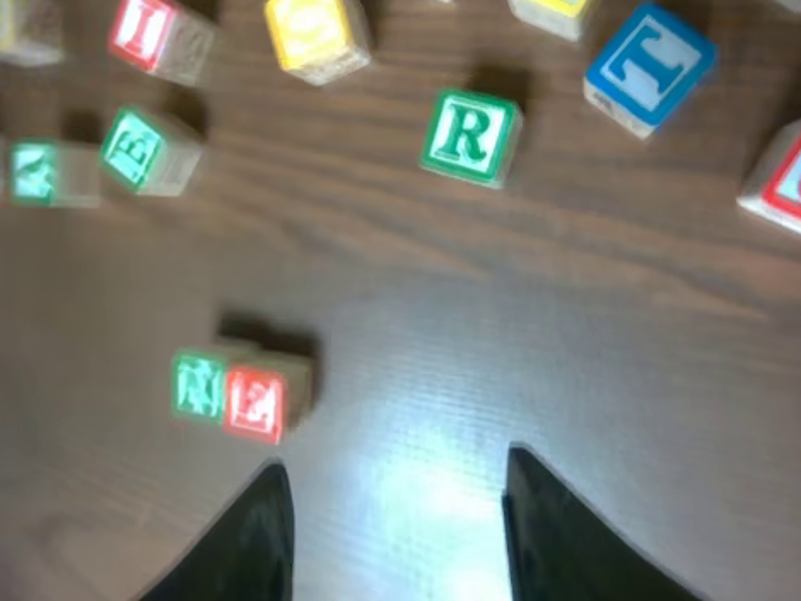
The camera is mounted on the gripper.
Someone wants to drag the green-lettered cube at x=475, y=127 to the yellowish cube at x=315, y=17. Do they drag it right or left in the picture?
left
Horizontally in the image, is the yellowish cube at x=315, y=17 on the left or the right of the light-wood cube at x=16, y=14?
right
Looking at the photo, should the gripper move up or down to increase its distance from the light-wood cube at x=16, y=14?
down
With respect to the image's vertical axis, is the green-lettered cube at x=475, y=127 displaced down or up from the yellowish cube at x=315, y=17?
down
